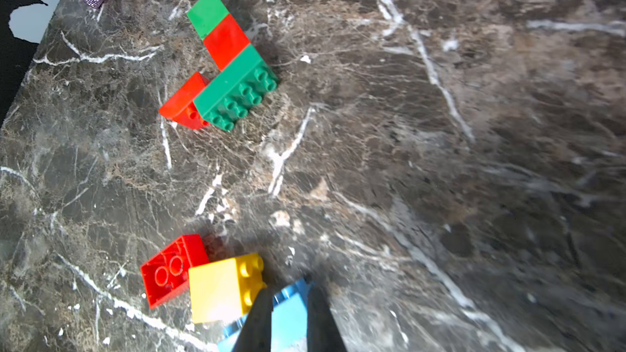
| lens-to-yellow brick distance | 162 millimeters |
| the yellow brick real-world length | 51 millimeters |
